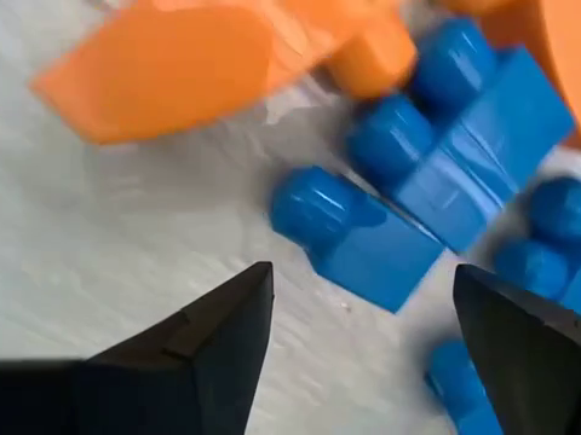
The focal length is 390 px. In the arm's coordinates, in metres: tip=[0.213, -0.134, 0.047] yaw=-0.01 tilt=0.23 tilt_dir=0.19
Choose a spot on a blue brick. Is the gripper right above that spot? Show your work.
Blue brick: at (356, 243)
Where the gripper would land: (345, 250)
Error right in the picture ≈ 0.004 m
Error up in the picture ≈ 0.003 m
Picture right, in the arm's axes = (cos(yaw), sin(yaw)) = (cos(-0.01), sin(-0.01)) = (1.000, -0.010)
Picture up, in the arm's axes = (-sin(yaw), cos(yaw)) = (0.010, 1.000)
Move = error right · picture right + error up · picture up = 0.004 · (1.000, -0.010) + 0.003 · (0.010, 1.000) = (0.004, 0.003) m
New position = tip + move = (0.213, -0.134) + (0.004, 0.003) = (0.217, -0.131) m
Distance to move = √(0.004² + 0.003²) = 0.005 m
Lined up (within 0.02 m)? 0.005 < 0.02, so yes
